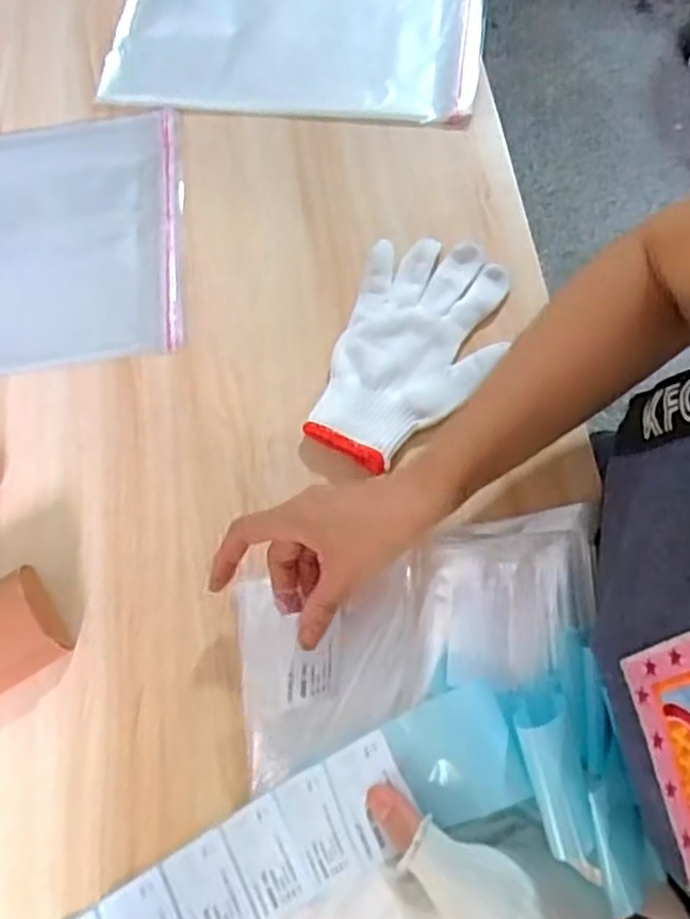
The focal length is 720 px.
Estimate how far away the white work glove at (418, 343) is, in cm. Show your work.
Edge pixels: (462, 243), (372, 474)
True size ≈ 19.0 cm
Size in the image = √((462 - 372)² + (474 - 243)²) = 248 px
Distance from the camera = focal length × true size / size in the image = 720 × 19.0 / 248 = 55.2 cm
